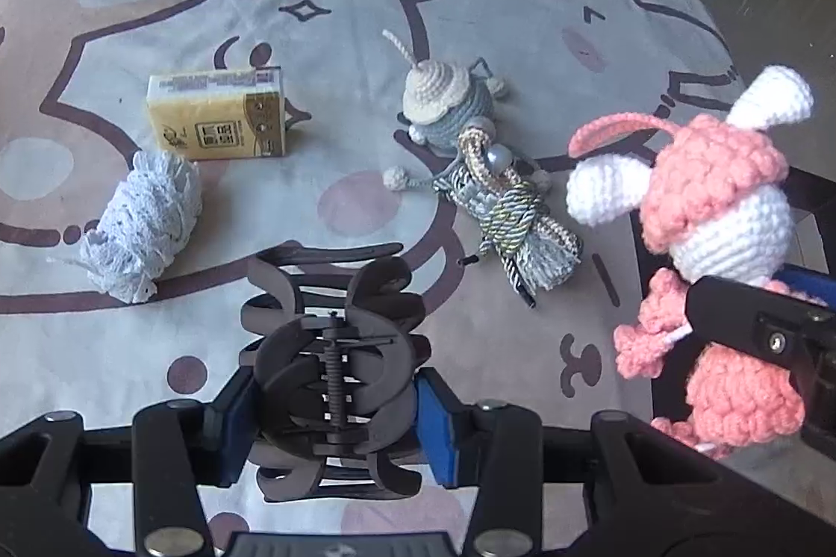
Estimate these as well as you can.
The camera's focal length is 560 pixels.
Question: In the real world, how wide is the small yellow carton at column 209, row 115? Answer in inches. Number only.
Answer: 2.9

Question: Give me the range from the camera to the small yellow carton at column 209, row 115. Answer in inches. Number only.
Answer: 11.3

